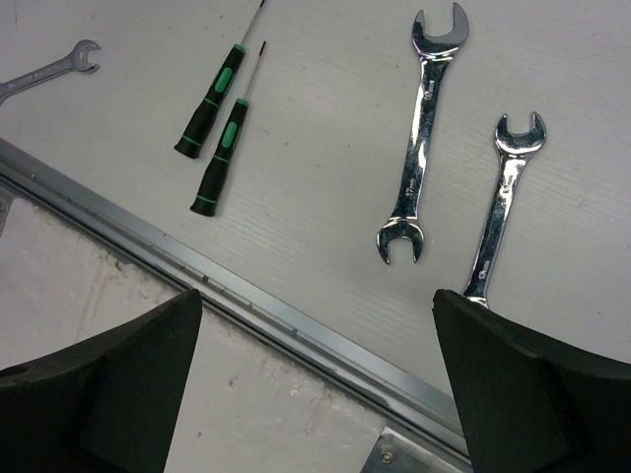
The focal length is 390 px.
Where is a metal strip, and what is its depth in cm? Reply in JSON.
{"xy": [404, 398], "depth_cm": 28.7}
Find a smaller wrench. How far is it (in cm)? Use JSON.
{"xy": [516, 148], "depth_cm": 25.7}
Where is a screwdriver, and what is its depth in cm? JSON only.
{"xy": [189, 145], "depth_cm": 31.4}
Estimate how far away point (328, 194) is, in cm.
29.7
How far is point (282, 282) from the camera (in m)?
0.311
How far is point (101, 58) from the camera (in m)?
0.352
